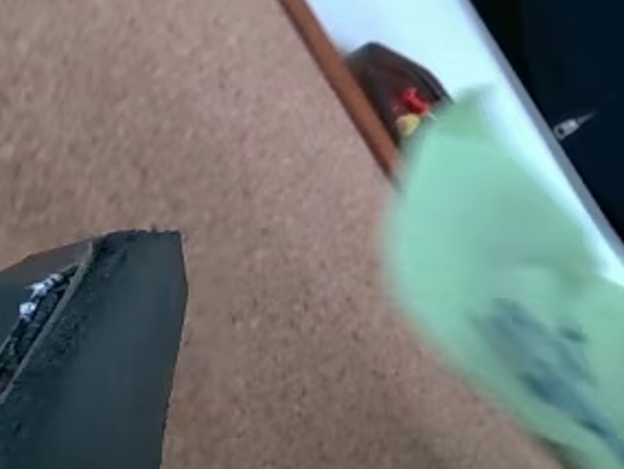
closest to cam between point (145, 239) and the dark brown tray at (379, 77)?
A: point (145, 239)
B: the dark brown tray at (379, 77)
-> A
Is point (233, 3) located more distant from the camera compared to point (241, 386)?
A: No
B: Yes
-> B
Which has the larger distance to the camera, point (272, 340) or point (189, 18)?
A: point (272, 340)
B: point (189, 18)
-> B
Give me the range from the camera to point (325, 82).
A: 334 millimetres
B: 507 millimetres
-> A
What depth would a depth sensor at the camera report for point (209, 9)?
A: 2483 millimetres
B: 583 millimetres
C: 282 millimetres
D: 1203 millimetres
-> C
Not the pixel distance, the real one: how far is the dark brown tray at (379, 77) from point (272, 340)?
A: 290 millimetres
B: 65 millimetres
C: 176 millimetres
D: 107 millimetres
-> C
